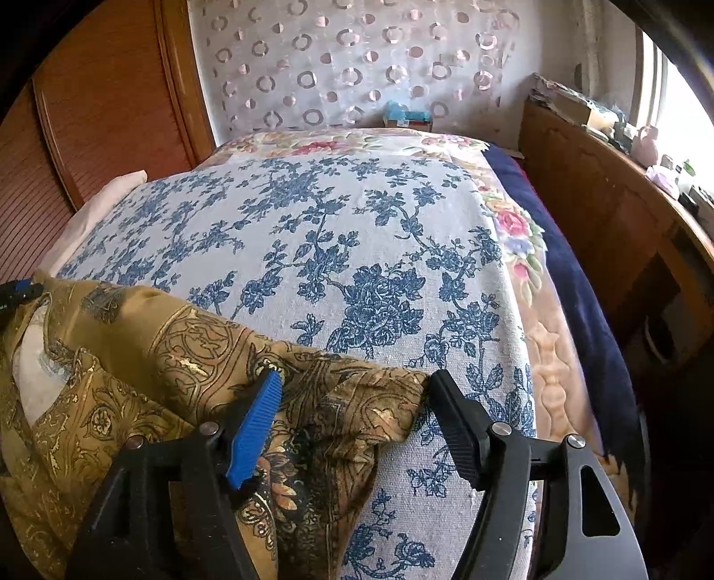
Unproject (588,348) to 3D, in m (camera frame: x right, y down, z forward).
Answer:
(0.417, 0.078, 0.361)

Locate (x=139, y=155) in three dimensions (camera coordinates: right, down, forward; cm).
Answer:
(-89.4, -62.1, 76.1)

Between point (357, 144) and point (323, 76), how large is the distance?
1003mm

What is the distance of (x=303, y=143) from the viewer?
1.08m

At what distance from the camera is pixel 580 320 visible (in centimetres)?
40.3

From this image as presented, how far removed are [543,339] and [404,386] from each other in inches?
16.52

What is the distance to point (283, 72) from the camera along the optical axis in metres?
1.40

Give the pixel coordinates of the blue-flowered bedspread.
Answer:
[313,232]

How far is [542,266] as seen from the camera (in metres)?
0.51

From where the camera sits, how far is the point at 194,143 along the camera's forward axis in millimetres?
1066

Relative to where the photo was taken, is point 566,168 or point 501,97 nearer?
point 566,168

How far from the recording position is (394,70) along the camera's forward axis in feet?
4.44

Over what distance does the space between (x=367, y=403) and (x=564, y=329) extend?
0.48 meters

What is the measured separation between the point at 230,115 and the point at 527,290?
90.89 inches

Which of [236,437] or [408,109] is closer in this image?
[236,437]

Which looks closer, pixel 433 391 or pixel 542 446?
pixel 542 446

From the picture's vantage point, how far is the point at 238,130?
176.5 centimetres

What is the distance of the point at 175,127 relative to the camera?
0.91m
